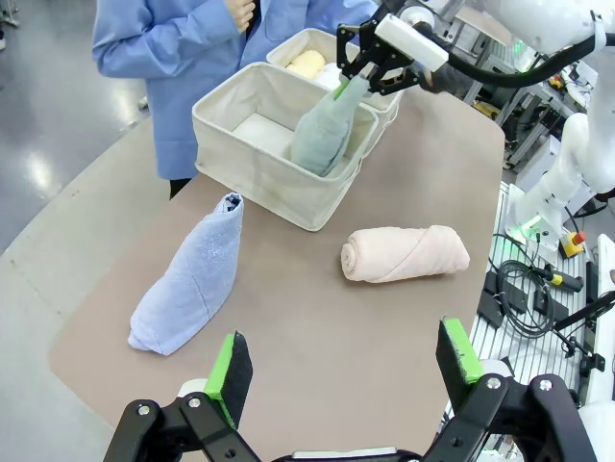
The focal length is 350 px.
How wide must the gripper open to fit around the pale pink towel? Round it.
8 centimeters
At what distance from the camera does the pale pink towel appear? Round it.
I'd say 54 centimeters.
